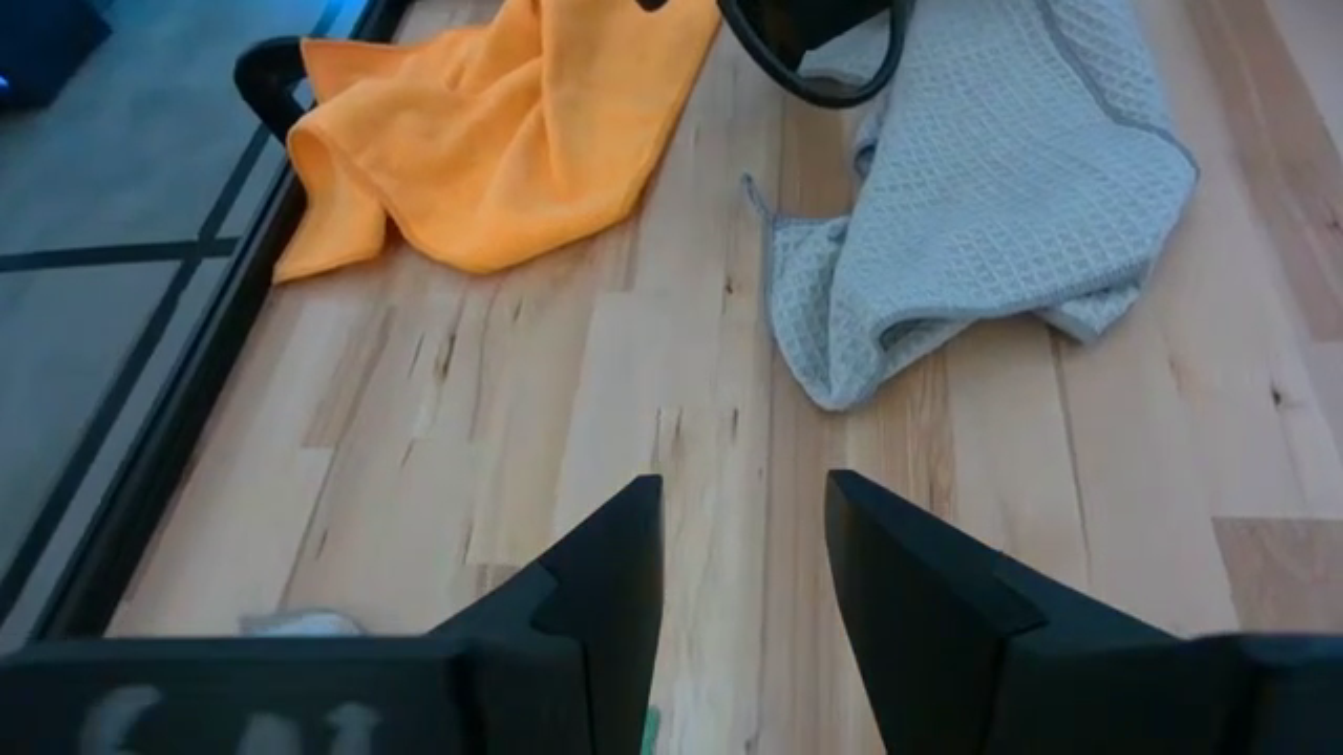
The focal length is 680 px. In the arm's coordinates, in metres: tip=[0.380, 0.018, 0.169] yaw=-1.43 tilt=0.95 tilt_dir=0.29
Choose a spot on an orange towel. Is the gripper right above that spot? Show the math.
Orange towel: pixel (504, 137)
Going straight down, the gripper lands at: (808, 690)
Error right in the picture ~ -0.158 m
Error up in the picture ~ 0.334 m
Picture right, in the arm's axes = (cos(yaw), sin(yaw)) = (cos(-1.43), sin(-1.43)) = (0.140, -0.990)
Picture up, in the arm's axes = (-sin(yaw), cos(yaw)) = (0.990, 0.140)
Move = error right * picture right + error up * picture up = -0.158 * (0.140, -0.990) + 0.334 * (0.990, 0.140) = (0.309, 0.203) m
Target = tip + move = (0.380, 0.018) + (0.309, 0.203) = (0.689, 0.221) m
Length of the move = sqrt(0.309**2 + 0.203**2) = 0.370 m
Lined up (within 0.02 m)? 0.370 >= 0.02, so no
